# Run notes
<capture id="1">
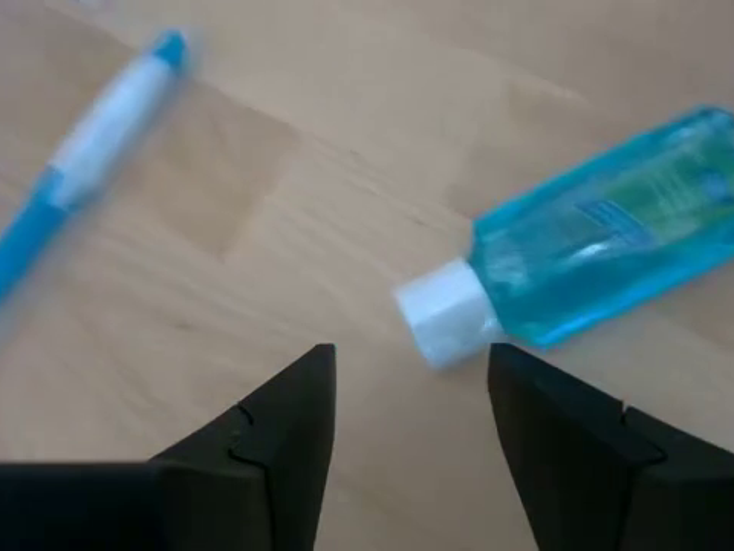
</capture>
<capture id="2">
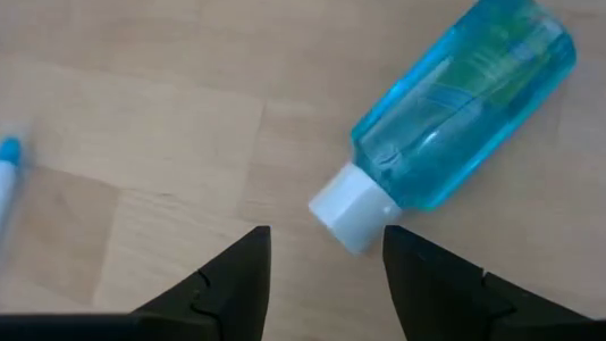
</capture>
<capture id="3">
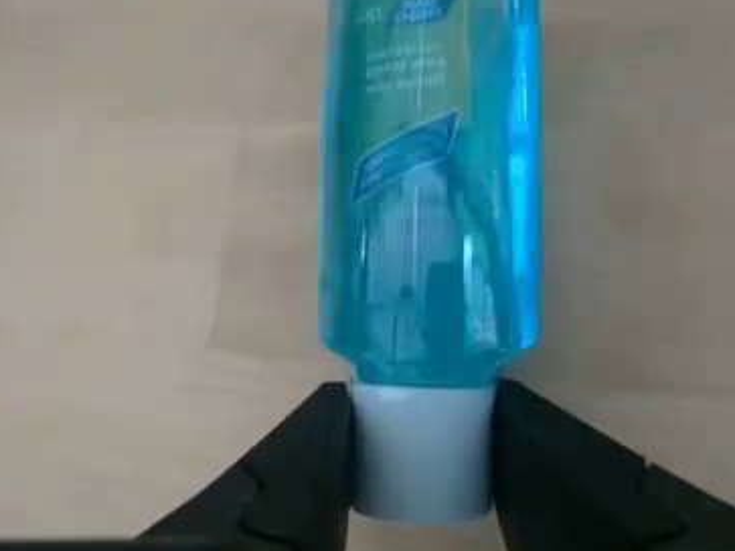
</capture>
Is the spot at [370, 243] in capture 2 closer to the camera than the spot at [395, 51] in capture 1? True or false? true
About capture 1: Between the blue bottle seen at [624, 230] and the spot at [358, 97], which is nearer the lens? the blue bottle seen at [624, 230]
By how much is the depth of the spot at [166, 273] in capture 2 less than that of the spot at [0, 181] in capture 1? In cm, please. 4.1 centimetres
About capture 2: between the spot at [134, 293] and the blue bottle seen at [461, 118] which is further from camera the spot at [134, 293]
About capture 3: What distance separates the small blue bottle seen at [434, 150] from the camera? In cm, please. 9.3 centimetres
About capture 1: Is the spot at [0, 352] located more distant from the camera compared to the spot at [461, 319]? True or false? true
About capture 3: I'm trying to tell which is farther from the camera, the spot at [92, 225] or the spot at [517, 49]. the spot at [92, 225]
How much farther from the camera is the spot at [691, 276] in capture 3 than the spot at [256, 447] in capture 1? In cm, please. 4.8 centimetres
